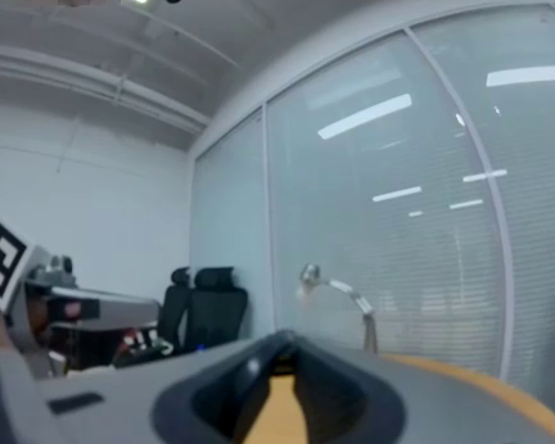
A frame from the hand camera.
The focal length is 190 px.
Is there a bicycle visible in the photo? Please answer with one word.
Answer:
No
Calculate the distance from point [197, 125] to the lamp at [365, 304].
Answer:
2.3m
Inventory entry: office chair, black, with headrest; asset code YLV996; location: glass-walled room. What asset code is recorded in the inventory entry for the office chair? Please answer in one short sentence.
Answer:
The recorded asset code is YLV996.
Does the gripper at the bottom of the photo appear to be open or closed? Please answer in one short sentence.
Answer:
The gripper appears to be closed, with its dark fingers meeting at the tips.
Is the lamp at [365, 304] more in the foreground than point [197, 125]? Answer yes or no.
Answer:
Yes
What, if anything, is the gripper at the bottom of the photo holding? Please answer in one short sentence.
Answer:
The gripper does not appear to be holding any object.
How far is point [158, 159] located from point [134, 271]?
Answer:
1.2m
